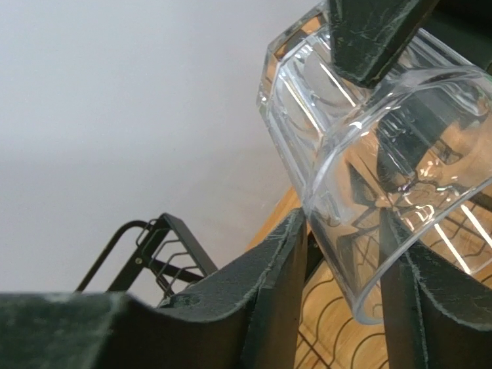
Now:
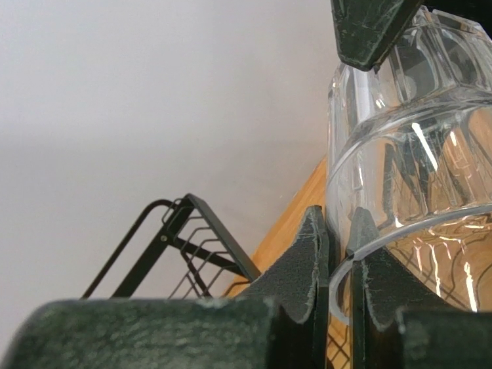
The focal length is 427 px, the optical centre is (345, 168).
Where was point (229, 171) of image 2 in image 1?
[209, 180]
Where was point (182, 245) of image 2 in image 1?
[161, 268]
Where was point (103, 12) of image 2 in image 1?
[68, 17]
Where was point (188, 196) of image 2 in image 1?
[164, 216]
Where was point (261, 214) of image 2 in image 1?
[243, 224]
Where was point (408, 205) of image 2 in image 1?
moved
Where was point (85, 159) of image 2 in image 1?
[53, 173]
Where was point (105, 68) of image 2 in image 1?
[73, 77]
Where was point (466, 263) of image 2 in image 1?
hidden
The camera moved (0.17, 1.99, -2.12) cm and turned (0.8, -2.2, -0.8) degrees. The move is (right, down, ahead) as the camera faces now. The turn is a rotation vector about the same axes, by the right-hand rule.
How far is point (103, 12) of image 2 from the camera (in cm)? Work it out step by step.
In image 1: (68, 17)
Lens distortion: small
With the camera's turn undone = (68, 17) rotated by (-0.8, 2.2, 0.8) degrees = (94, 23)
Parallax in y = 23 - 12 = 11 px
Pixels from centre = 23 - 168 = -145 px
Depth = (focal length · move down - pixels from centre · move ahead) / parallax = (427 · 1.99 - (-145) · (-2.12)) / 11 = (849.73 - 307.4) / 11 = 542.33 / 11 = 49.3 cm
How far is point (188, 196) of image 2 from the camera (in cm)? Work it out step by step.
In image 1: (164, 216)
Lens distortion: small
With the camera's turn undone = (164, 216) rotated by (-0.8, 2.2, 0.8) degrees = (182, 219)
Parallax in y = 219 - 196 = 23 px
Pixels from centre = 219 - 168 = 51 px
Depth = (focal length · move down - pixels from centre · move ahead) / parallax = (427 · 1.99 - 51 · (-2.12)) / 23 = (849.73 - (-108.12)) / 23 = 957.85 / 23 = 41.6 cm
